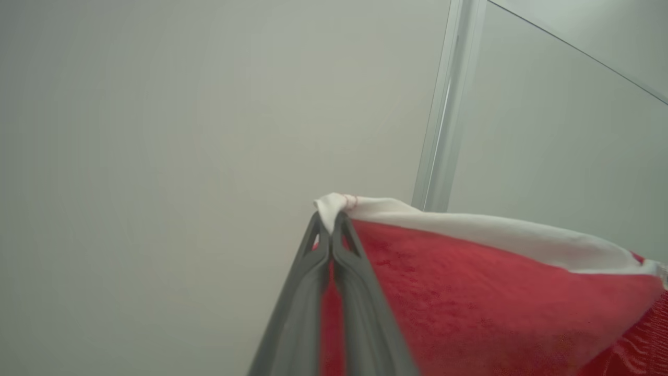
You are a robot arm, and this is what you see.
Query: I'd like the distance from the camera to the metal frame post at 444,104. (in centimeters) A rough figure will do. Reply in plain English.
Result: 47 cm from the camera.
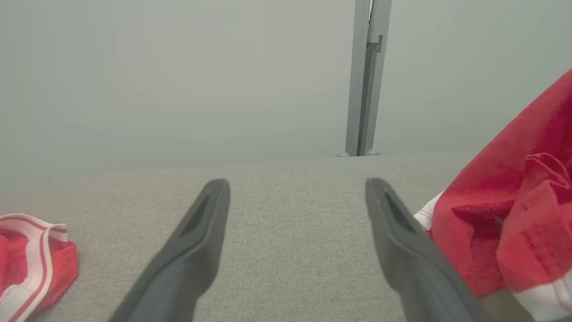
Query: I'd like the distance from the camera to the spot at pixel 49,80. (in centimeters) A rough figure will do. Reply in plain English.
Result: 65 cm from the camera.
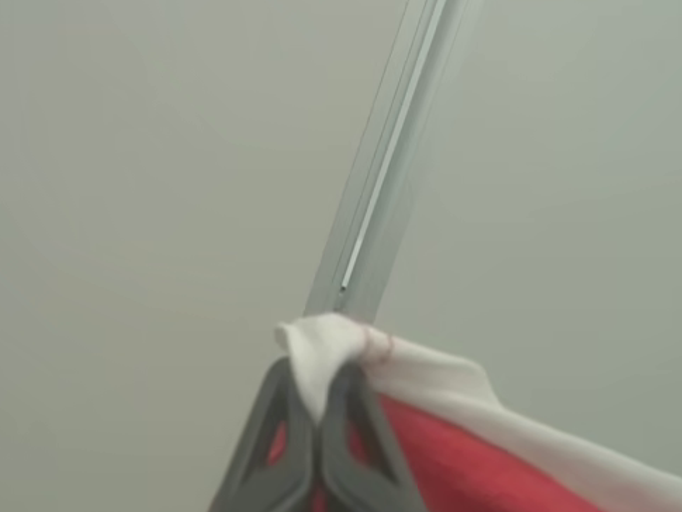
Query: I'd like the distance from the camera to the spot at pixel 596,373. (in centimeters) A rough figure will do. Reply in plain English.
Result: 81 cm from the camera.
